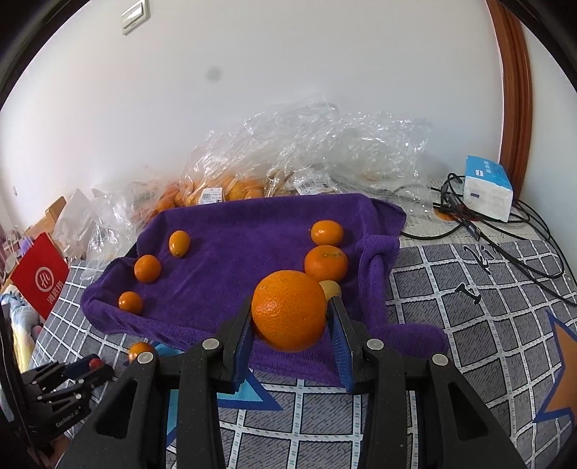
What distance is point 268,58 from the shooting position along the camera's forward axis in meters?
0.296

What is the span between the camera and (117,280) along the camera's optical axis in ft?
0.760

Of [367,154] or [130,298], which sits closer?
[130,298]

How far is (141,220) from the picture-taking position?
1.092 feet

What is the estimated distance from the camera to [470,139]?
0.316 meters

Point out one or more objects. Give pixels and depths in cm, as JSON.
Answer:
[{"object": "purple towel", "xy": [234, 253], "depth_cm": 27.0}]

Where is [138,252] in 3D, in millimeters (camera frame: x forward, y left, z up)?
(270, 227, -11)

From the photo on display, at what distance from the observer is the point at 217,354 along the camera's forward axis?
7.2 centimetres

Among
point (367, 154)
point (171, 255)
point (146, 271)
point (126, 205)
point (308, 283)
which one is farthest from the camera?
point (126, 205)

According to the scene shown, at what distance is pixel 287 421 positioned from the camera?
0.123m

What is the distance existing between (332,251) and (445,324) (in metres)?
0.127

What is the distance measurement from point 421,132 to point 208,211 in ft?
1.196

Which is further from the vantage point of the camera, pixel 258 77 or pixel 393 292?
pixel 258 77

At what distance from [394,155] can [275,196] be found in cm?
20.0

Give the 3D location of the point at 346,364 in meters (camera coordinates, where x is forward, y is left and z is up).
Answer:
(0.072, -0.020, -0.044)

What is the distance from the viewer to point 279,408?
0.132 metres

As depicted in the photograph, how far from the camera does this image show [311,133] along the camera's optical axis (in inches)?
13.41

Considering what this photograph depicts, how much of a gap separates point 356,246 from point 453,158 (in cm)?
36.1
